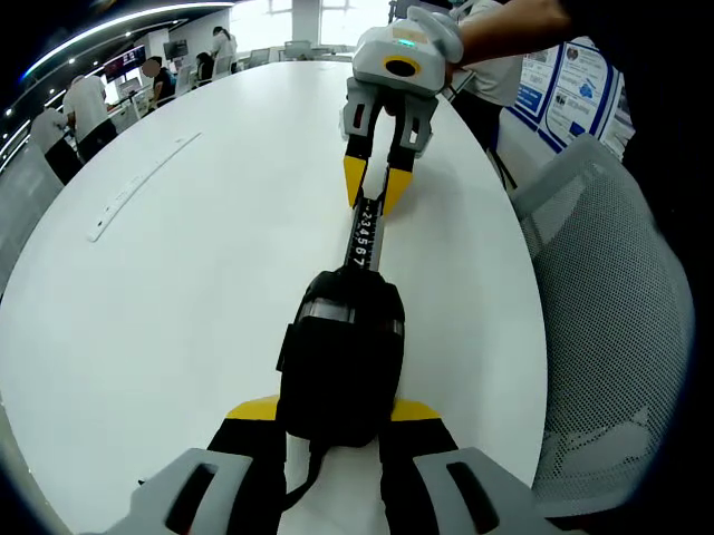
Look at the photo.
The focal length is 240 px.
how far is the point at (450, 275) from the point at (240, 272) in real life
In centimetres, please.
approximately 19.0 centimetres
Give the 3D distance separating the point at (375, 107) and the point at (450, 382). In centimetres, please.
approximately 25.3 centimetres
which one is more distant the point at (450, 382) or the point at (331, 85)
the point at (331, 85)
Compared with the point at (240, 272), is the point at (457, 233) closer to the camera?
no
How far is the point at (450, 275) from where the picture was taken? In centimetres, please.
approximately 20.5 centimetres
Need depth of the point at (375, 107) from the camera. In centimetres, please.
approximately 18.2 centimetres
